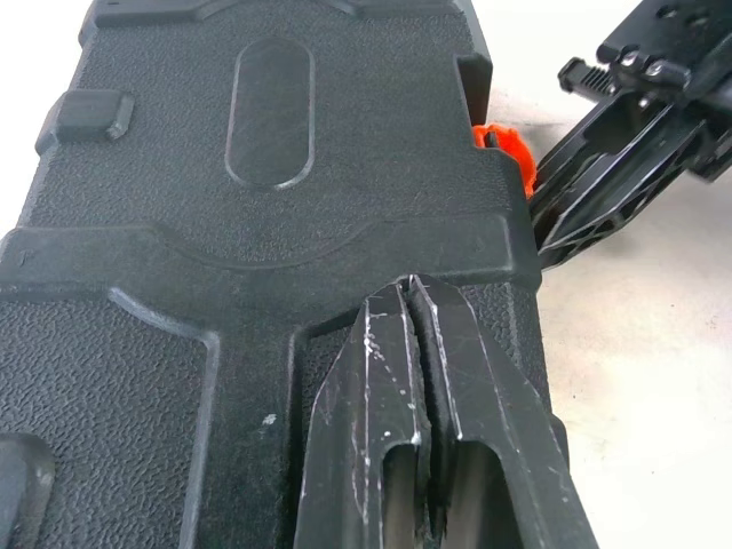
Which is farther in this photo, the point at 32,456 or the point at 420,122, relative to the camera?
the point at 420,122

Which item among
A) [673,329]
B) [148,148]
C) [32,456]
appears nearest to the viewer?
[32,456]

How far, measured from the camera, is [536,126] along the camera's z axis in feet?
0.610

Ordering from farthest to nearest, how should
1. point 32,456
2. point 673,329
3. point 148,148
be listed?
1. point 673,329
2. point 148,148
3. point 32,456

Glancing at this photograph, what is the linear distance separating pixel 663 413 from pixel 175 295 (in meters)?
0.143

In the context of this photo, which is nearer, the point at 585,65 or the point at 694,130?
the point at 694,130

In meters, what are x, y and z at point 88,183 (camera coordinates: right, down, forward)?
(-0.070, -0.023, 0.113)

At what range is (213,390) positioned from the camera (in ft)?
0.290

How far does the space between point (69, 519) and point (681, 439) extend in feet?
0.512

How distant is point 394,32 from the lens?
139 mm

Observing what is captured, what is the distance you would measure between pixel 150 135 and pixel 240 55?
0.037 meters

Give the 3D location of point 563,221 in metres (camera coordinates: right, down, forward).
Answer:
(0.064, -0.018, 0.146)

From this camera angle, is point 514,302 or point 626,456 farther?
point 626,456

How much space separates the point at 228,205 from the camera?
110 mm

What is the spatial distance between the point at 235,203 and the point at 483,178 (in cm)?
6.2

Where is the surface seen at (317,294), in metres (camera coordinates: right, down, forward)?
(-0.011, 0.004, 0.097)

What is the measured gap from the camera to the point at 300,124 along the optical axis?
0.402 feet

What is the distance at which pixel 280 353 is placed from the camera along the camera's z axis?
91 millimetres

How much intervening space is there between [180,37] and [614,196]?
144 mm

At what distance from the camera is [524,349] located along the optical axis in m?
0.097

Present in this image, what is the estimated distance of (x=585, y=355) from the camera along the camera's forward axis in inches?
5.65

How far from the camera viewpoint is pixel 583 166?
0.147 m

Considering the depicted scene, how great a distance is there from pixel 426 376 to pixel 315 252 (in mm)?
47
